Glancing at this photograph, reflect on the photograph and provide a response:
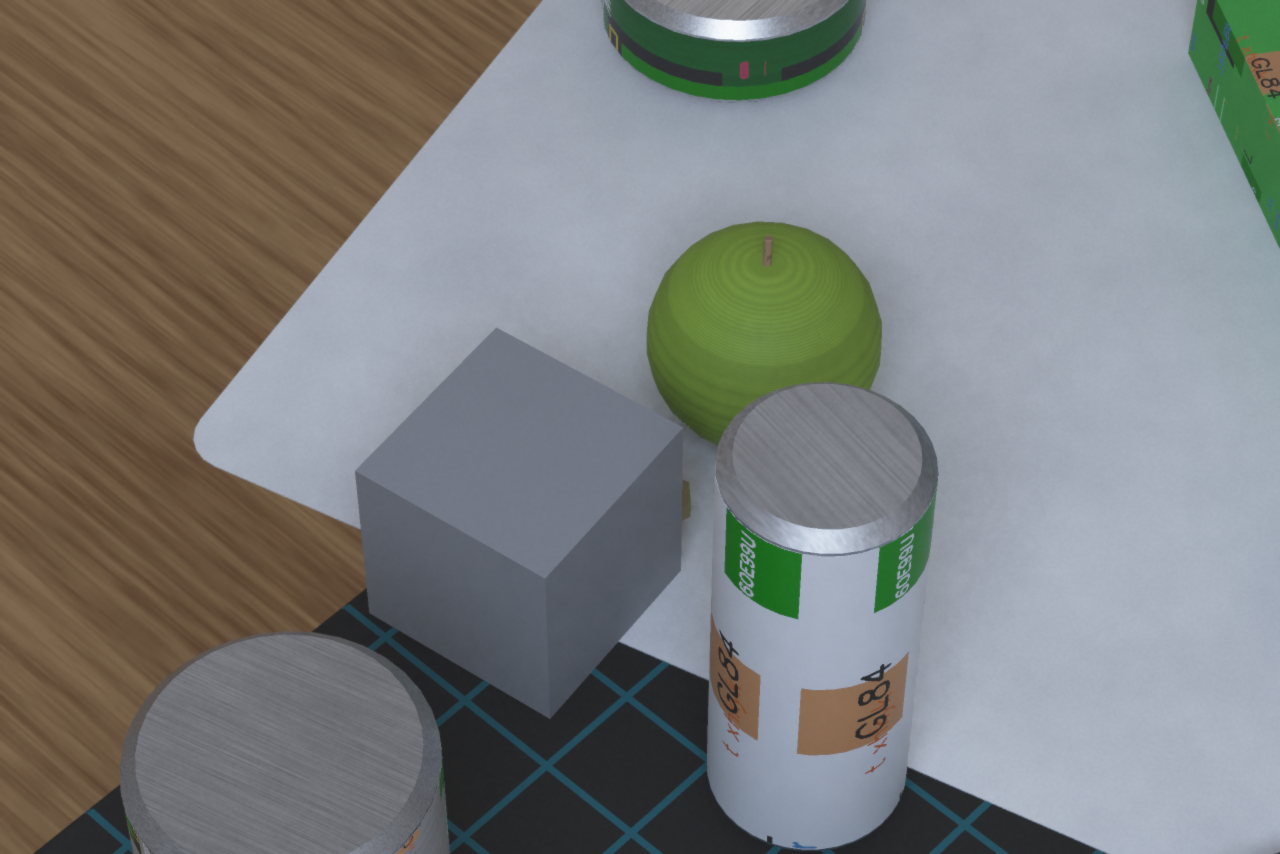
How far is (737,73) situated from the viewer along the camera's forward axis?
1044 mm

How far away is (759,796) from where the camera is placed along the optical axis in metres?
0.86

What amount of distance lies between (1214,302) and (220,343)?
3.606 ft

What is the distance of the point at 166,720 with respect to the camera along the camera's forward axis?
77.2 cm

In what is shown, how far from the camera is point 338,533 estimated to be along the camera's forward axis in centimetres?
192.3

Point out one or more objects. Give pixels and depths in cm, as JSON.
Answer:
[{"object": "block", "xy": [522, 520], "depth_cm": 87.1}]

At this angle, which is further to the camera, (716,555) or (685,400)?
(685,400)

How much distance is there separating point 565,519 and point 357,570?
1046 mm

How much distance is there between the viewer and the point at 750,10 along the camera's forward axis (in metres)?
1.04

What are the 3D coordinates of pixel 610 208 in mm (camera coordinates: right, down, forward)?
(-9, -67, 1030)

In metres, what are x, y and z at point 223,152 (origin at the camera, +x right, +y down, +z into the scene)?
(-0.264, -0.174, 2.123)

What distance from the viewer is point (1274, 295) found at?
1006mm

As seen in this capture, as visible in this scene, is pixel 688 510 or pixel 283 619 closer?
pixel 688 510

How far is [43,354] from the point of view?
2.01 m

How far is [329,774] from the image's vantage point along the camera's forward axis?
2.501 ft

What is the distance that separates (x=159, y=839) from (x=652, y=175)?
1.154 feet

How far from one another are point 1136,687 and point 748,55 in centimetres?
24.7

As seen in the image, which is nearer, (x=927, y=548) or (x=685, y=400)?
(x=927, y=548)
